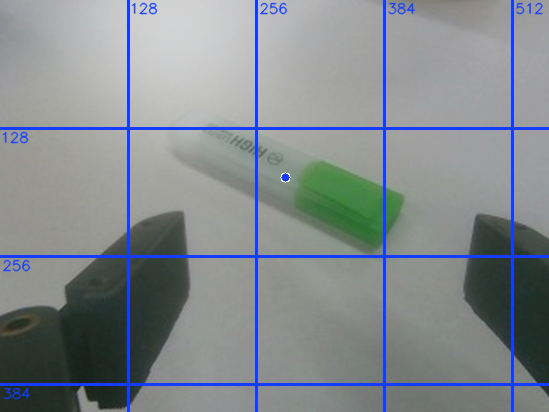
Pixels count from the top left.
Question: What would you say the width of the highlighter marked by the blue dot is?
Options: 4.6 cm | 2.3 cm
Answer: 2.3 cm

